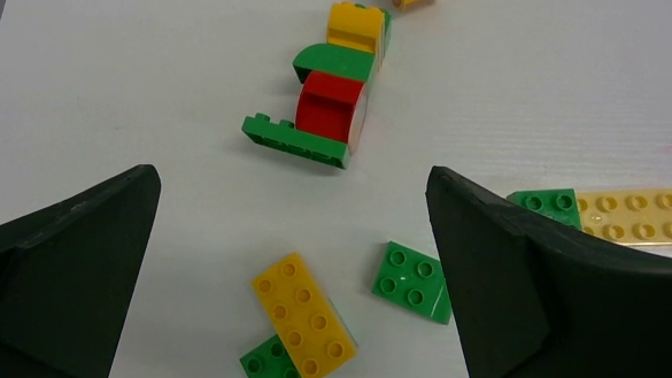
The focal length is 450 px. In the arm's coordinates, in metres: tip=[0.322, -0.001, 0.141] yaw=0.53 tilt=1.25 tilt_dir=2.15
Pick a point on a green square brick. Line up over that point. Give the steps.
Green square brick: at (555, 205)
Going straight down, the gripper lands at: (333, 231)
Error right in the picture ≈ 0.125 m
Error up in the picture ≈ 0.007 m
Picture right, in the arm's axes = (cos(yaw), sin(yaw)) = (cos(0.53), sin(0.53)) = (0.863, 0.506)
Picture up, in the arm's axes = (-sin(yaw), cos(yaw)) = (-0.506, 0.863)
Move = error right · picture right + error up · picture up = 0.125 · (0.863, 0.506) + 0.007 · (-0.506, 0.863) = (0.104, 0.069) m
Target = tip + move = (0.322, -0.001) + (0.104, 0.069) = (0.426, 0.068) m
Length of the move = √(0.104² + 0.069²) = 0.125 m
Lined up before the move (within 0.02 m)? 0.125 ≥ 0.02, so no
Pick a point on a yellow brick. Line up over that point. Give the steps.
Yellow brick: at (316, 338)
Going straight down, the gripper lands at: (333, 231)
Error right in the picture ≈ -0.008 m
Error up in the picture ≈ -0.060 m
Picture right, in the arm's axes = (cos(yaw), sin(yaw)) = (cos(0.53), sin(0.53)) = (0.863, 0.506)
Picture up, in the arm's axes = (-sin(yaw), cos(yaw)) = (-0.506, 0.863)
Move = error right · picture right + error up · picture up = -0.008 · (0.863, 0.506) + (-0.060) · (-0.506, 0.863) = (0.023, -0.056) m
Target = tip + move = (0.322, -0.001) + (0.023, -0.056) = (0.345, -0.057) m
Length of the move = √(0.023² + (-0.056)²) = 0.061 m
Lined up before the move (within 0.02 m)? 0.061 ≥ 0.02, so no
